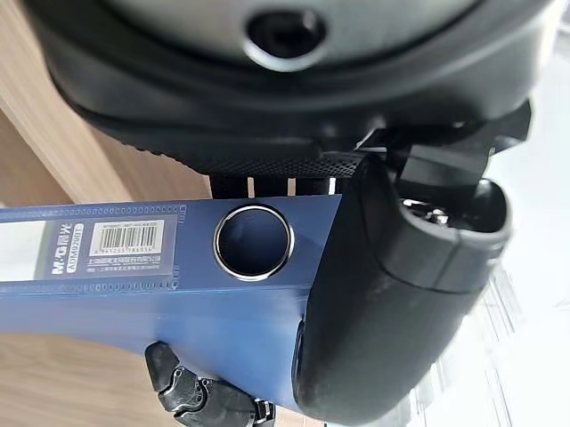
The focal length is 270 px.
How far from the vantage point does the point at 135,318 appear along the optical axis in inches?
4.78

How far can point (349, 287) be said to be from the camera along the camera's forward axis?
0.221ft

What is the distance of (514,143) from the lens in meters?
0.061

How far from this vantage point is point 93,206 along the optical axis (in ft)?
0.349

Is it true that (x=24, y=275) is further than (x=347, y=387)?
Yes

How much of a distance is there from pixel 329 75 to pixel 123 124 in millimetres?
44

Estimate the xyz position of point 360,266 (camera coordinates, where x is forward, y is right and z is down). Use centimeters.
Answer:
(6.3, 1.4, 1.0)

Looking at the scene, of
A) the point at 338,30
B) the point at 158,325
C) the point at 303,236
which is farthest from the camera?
the point at 158,325

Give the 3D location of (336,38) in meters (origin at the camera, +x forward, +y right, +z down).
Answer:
(0.044, 0.006, -0.030)

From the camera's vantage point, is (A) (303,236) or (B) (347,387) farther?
(A) (303,236)

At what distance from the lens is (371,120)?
0.054 metres

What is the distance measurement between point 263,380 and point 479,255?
0.526 feet

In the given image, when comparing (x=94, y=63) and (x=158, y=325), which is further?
(x=158, y=325)

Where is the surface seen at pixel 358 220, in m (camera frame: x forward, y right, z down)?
(0.062, 0.014, -0.001)

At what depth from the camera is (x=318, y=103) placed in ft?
0.170

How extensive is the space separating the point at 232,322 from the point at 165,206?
0.055 meters

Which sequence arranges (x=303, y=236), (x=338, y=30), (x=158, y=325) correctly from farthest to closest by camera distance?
(x=158, y=325) > (x=303, y=236) > (x=338, y=30)

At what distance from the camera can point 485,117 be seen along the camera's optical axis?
5.3cm

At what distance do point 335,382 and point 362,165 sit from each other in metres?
0.062

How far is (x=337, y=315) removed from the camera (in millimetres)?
74

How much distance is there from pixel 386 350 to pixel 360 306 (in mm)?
16

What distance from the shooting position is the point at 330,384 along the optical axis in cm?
8.0

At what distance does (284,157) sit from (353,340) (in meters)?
0.052
